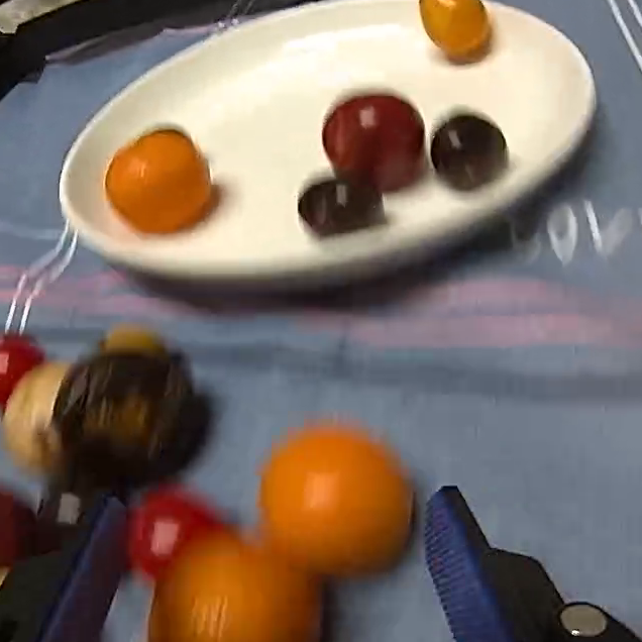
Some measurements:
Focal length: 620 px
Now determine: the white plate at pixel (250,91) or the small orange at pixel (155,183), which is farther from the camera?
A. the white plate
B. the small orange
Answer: A.
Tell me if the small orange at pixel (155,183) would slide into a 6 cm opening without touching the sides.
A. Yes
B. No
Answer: A.
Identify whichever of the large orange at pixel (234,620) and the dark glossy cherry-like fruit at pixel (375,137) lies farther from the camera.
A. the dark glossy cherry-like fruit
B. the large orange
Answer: A.
